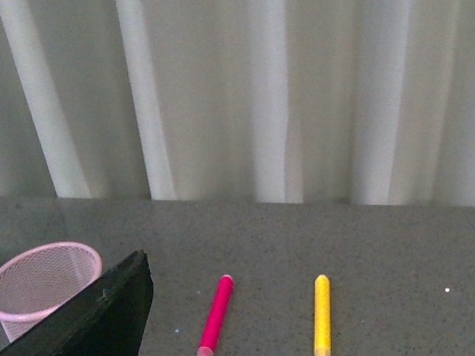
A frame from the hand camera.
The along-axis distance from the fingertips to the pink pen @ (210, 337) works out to 22 centimetres.
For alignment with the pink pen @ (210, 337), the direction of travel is left.
